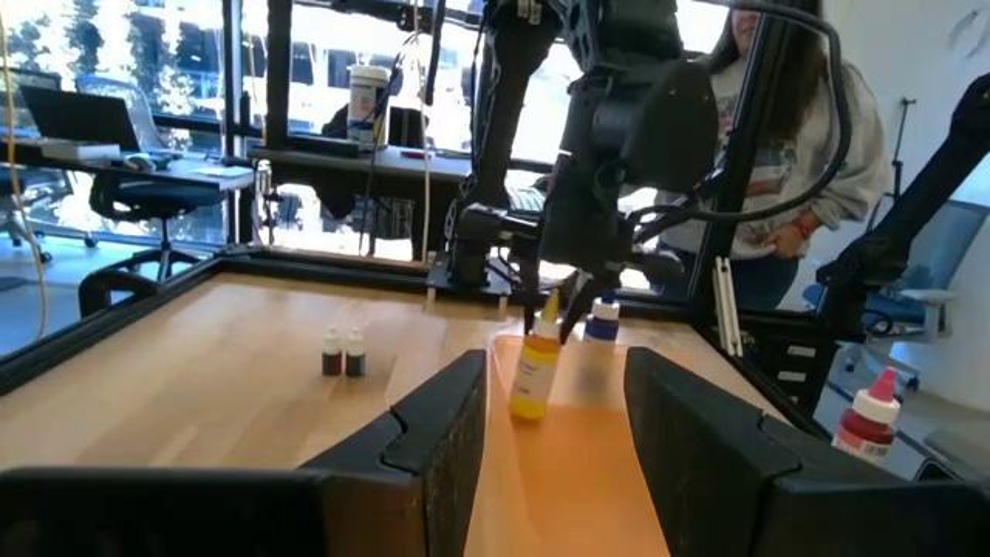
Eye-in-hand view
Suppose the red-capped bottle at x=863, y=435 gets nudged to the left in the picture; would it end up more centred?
yes
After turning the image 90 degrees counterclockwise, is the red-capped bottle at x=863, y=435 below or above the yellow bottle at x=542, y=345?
above
